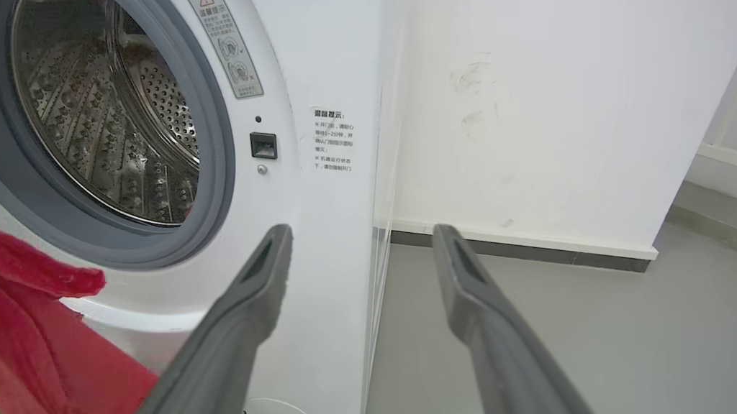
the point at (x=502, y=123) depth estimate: 837 millimeters
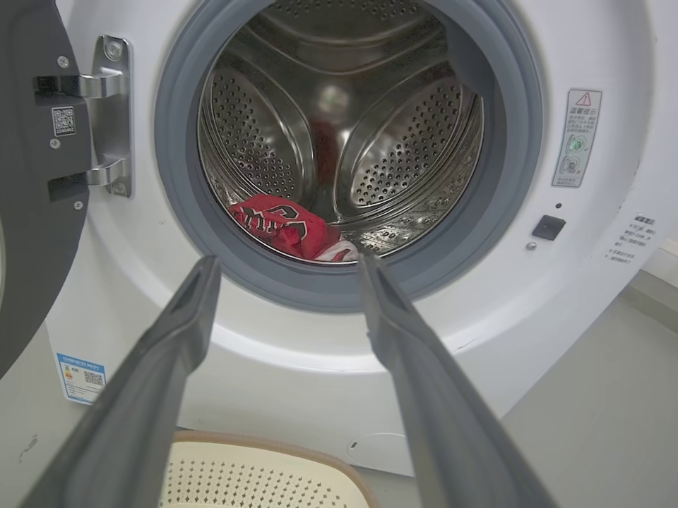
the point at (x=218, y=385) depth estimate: 459 millimeters
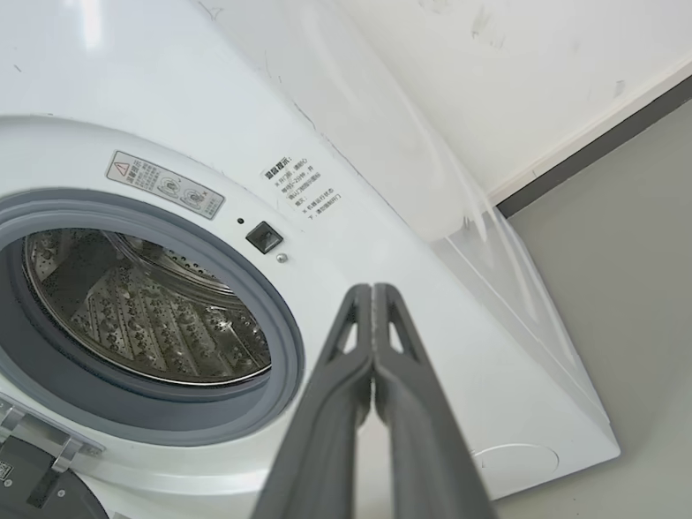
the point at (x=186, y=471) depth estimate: 576 millimeters
